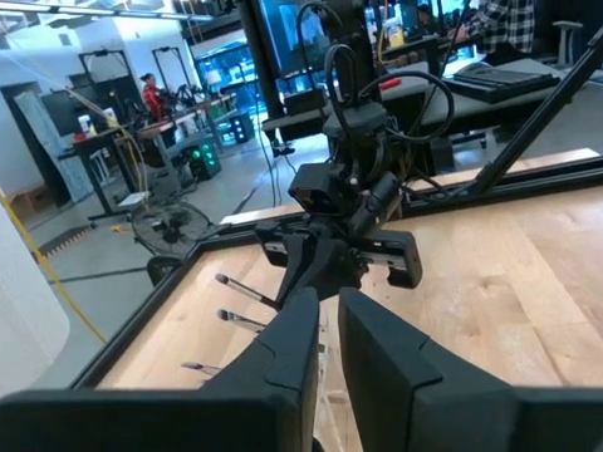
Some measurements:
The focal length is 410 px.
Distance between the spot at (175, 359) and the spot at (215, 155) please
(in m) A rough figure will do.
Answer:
~4.90 metres
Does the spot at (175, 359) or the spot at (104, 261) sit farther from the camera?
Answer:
Looks like the spot at (104, 261).
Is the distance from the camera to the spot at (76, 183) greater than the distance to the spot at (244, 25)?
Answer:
Yes
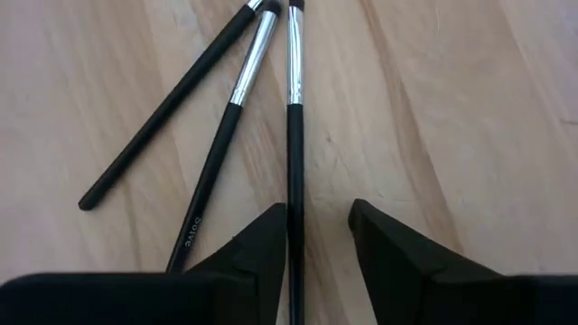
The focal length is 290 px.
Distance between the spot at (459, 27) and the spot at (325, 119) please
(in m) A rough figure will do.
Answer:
~0.07 metres
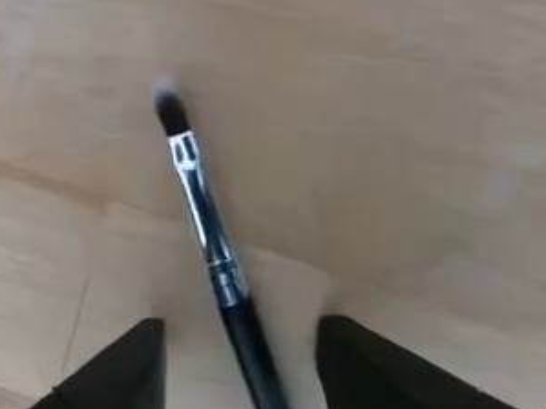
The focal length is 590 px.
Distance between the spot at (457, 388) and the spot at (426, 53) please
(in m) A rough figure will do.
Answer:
~0.04 metres
